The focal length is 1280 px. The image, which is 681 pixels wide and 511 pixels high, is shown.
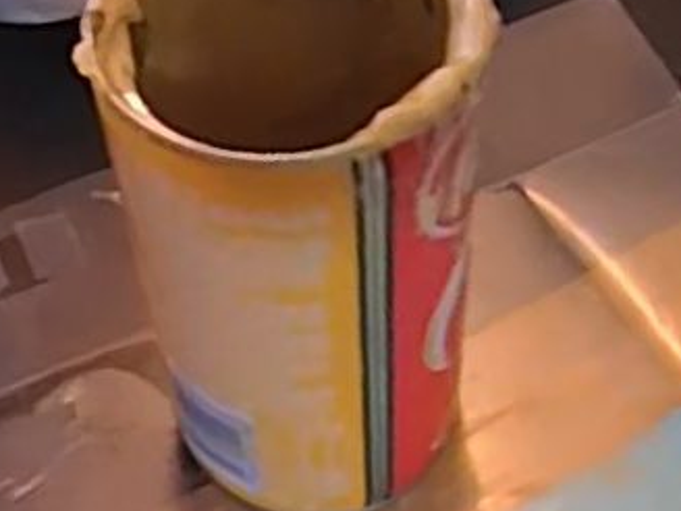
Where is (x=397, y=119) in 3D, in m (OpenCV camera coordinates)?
(0.008, -0.019, 0.180)

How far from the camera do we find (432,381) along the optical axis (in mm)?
248

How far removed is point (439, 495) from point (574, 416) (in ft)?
0.117

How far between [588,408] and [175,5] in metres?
0.132

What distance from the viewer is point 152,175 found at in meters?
0.191

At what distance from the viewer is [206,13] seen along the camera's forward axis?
0.224m

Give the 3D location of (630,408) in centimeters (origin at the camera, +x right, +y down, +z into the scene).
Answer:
(6.4, 3.4, 28.8)

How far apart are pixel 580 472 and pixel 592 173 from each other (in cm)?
8.4

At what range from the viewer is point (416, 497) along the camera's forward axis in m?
0.278

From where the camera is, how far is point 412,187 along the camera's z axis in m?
0.192

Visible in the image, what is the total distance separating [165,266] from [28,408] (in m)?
0.099

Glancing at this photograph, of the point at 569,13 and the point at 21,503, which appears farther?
the point at 569,13

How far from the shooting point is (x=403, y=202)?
7.63 inches

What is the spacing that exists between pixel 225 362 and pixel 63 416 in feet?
0.265

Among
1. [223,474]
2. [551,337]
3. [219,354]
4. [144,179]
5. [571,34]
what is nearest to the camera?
[144,179]

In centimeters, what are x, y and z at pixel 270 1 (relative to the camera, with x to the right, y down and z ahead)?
(-1.2, -4.5, 22.4)

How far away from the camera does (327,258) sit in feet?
0.649

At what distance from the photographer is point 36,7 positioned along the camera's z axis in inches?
13.55

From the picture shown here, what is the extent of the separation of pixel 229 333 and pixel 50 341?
97 millimetres

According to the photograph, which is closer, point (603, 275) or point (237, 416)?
point (237, 416)

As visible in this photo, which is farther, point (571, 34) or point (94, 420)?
point (571, 34)

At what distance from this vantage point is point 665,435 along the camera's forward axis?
0.284 meters

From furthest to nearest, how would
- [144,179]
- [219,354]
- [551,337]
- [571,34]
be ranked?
1. [571,34]
2. [551,337]
3. [219,354]
4. [144,179]
